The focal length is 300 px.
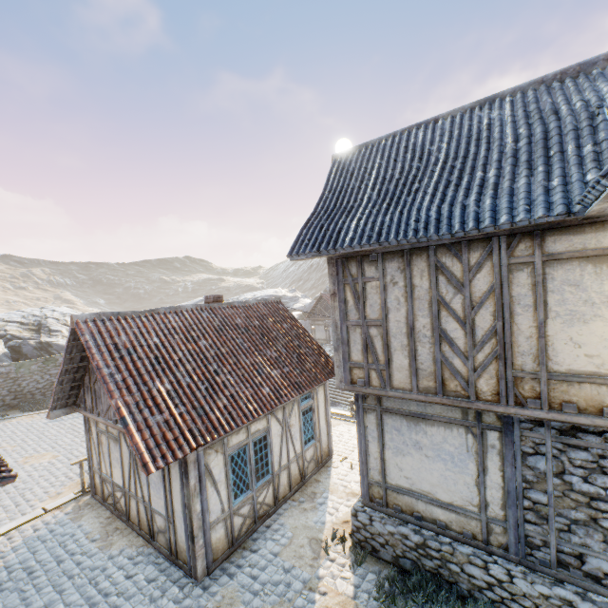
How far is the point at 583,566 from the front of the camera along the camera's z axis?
16.5 ft

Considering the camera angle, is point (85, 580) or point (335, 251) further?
point (85, 580)

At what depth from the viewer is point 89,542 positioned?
26.5 feet

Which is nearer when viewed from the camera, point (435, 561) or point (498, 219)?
point (498, 219)

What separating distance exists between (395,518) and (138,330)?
310 inches

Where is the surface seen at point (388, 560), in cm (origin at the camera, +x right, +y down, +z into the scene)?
(189, 576, 684)

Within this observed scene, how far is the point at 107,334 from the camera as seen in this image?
7.64 meters

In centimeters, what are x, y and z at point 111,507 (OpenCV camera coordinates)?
(-582, 616, 920)

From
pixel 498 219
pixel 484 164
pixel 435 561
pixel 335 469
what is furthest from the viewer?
pixel 335 469

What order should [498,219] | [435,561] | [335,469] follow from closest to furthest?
[498,219] → [435,561] → [335,469]

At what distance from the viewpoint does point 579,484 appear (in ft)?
16.3

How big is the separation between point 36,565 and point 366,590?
7970 mm

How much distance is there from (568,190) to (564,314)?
1778mm

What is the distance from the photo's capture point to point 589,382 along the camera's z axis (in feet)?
14.3

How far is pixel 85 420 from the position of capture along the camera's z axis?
9883 mm

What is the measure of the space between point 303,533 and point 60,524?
7153 mm

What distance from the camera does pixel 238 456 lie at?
773 centimetres

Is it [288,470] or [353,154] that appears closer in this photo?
[353,154]

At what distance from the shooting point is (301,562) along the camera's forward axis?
23.0 feet

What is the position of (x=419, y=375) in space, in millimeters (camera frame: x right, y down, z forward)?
(2189, 1360, 5766)

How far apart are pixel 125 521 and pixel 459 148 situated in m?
12.7

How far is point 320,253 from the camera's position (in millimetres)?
6312

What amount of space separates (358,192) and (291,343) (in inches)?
249
